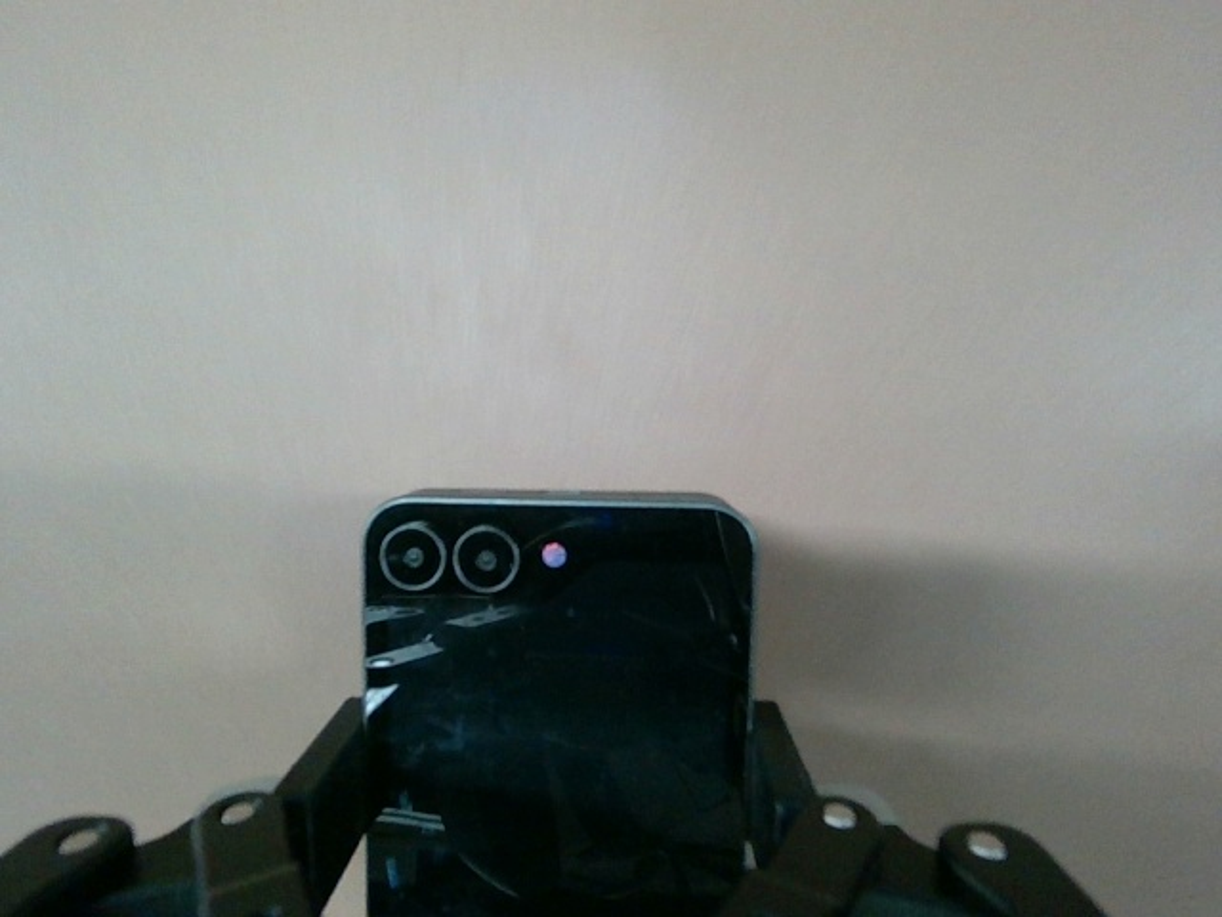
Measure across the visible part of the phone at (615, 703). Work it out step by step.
Physical size: about 7.2 cm
Endpoints: (365, 703), (751, 703)
Apparent size = 751 - 365 = 386 px
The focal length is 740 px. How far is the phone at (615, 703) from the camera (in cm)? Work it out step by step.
Distance = focal length * physical size / apparent size = 740 * 7.2 / 386 = 13.8 cm
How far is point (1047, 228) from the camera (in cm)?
16.9
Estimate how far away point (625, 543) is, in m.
0.137
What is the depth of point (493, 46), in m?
0.178
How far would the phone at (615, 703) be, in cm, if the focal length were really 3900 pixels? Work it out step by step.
Distance = focal length * physical size / apparent size = 3900 * 7.2 / 386 = 72.7 cm
